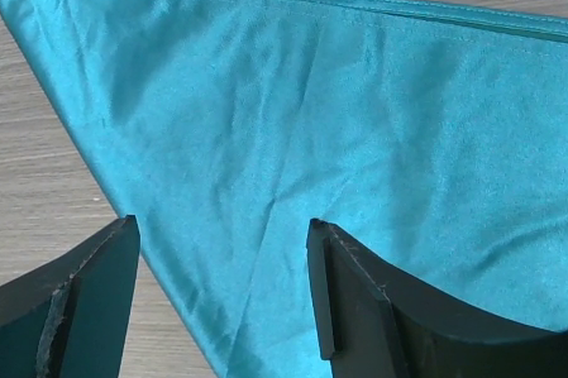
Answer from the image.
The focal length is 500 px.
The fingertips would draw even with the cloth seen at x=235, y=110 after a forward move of 136 mm.
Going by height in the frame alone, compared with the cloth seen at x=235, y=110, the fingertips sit lower.
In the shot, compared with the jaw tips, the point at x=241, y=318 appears lower.
